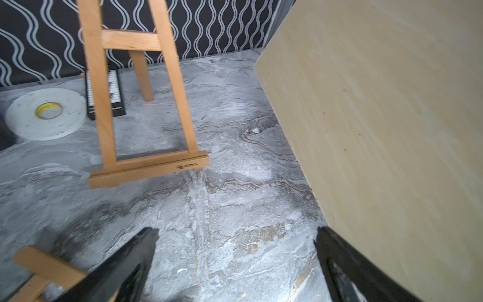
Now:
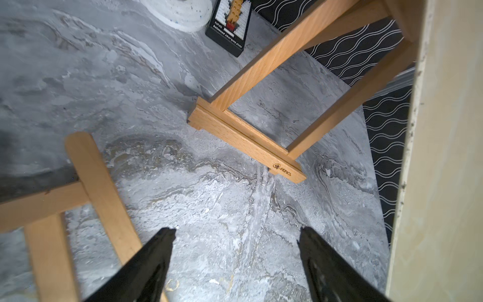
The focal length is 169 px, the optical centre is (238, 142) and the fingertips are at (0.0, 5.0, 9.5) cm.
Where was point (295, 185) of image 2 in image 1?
[225, 162]
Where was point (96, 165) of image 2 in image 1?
[46, 259]
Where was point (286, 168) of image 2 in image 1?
[189, 162]
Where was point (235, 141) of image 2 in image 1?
[145, 173]
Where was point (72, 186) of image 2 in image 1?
[32, 280]
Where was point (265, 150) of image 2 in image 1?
[163, 164]
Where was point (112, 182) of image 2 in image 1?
[65, 261]
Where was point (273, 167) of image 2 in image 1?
[179, 169]
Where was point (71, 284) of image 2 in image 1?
out of view
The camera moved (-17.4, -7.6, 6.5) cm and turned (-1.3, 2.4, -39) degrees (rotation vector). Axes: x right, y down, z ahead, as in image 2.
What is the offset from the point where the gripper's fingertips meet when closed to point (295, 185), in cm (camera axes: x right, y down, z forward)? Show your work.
Same point in image 1: (225, 162)
Lens distortion: small
Corrected for the turn = (225, 162) rotated by (1.3, -2.4, 39) degrees = (210, 144)
Parallax in x = 210 − 295 = -85 px
Pixels from centre = 210 − 238 = -28 px
Depth = (focal length × move right − pixels from centre × move ahead) / parallax = (169 × (-17.4) − (-28) × 6.5) / (-85) = (-2940.6 − (-182)) / (-85) = -2758.6 / (-85) = 32.5 cm
Right of the camera ≈ 11.0 cm
Down from the camera ≈ 7.7 cm
From the fingertips = (right, down, depth) − fingertips = (11.0, 7.7, 32.5) − (0.0, 5.0, 9.5) = (11.0, 2.7, 23.0) cm
If I closed now, would that point be between the fingertips? no
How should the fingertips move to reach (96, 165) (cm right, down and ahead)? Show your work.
Same point in image 1: (46, 259)
Lens distortion: small
Corrected for the turn = (46, 259) rotated by (1.3, -2.4, 39) degrees = (-2, 105)
Parallax in x = -2 − 96 = -98 px
Pixels from centre = -2 − 238 = -240 px
Depth = (focal length × move right − pixels from centre × move ahead) / parallax = (169 × (-17.4) − (-240) × 6.5) / (-98) = (-2940.6 − (-1560)) / (-98) = -1380.6 / (-98) = 14.1 cm
Right of the camera = (x − centre x) × depth / focal length = (96 − 238) × 14.1 / 169 = -11.8 cm
Down from the camera = (y − centre y) × depth / focal length = (165 − 142) × 14.1 / 169 = 1.9 cm
From the fingertips = (right, down, depth) − fingertips = (-11.8, 1.9, 14.1) − (0.0, 5.0, 9.5) = (-11.8, -3.1, 4.6) cm
If I closed now, would that point be between the fingertips? no
